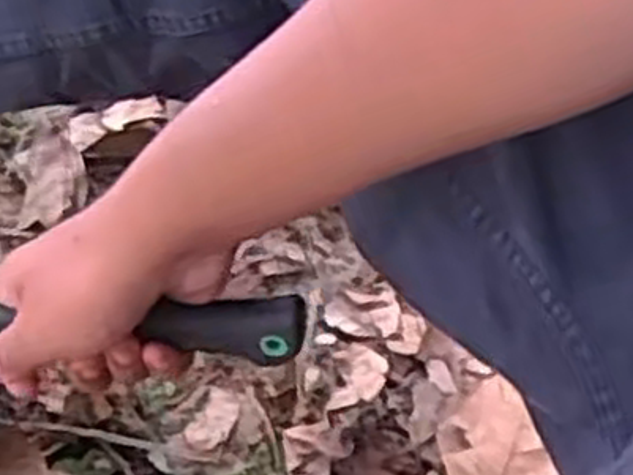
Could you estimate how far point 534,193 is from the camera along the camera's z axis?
47.1 centimetres

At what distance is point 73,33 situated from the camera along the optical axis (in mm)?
577

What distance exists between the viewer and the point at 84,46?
23.01 inches

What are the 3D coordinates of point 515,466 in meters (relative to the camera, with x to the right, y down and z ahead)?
(0.112, 0.130, 0.679)

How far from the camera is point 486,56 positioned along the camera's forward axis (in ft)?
1.208

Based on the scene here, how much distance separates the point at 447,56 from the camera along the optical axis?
372 millimetres

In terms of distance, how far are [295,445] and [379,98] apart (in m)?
0.336

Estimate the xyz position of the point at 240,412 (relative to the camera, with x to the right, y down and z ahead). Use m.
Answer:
(-0.045, 0.104, 0.697)

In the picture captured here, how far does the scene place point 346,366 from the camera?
727 millimetres

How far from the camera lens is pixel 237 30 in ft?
1.762

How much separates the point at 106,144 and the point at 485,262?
43.3 centimetres

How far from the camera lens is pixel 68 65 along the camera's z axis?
60.1 centimetres

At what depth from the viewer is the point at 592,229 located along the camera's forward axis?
18.00 inches

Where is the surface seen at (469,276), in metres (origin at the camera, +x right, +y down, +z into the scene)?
(0.061, 0.016, 0.476)
